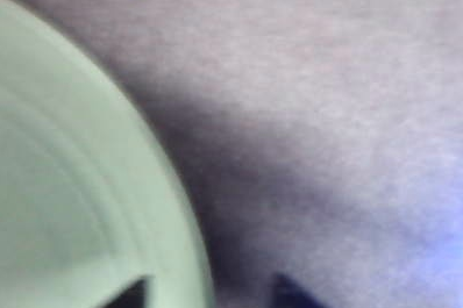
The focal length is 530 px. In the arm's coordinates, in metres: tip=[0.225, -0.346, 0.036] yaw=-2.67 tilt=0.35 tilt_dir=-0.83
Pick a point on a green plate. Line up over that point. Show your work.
Green plate: at (7, 191)
Spot straight below the gripper: (216, 279)
Offset right in the image ~ -0.062 m
Offset up in the image ~ 0.025 m
Image right, in the arm's axes = (cos(yaw), sin(yaw)) = (cos(-2.67), sin(-2.67)) = (-0.891, -0.454)
Image up, in the arm's axes = (-sin(yaw), cos(yaw)) = (0.454, -0.891)
Move = offset right * image right + offset up * image up = -0.062 * (-0.891, -0.454) + 0.025 * (0.454, -0.891) = (0.067, 0.006) m
Target = tip + move = (0.225, -0.346) + (0.067, 0.006) = (0.292, -0.340) m
Length of the move = sqrt(0.067**2 + 0.006**2) = 0.067 m
Lined up to begin with (within 0.02 m)? 0.067 >= 0.02, so no
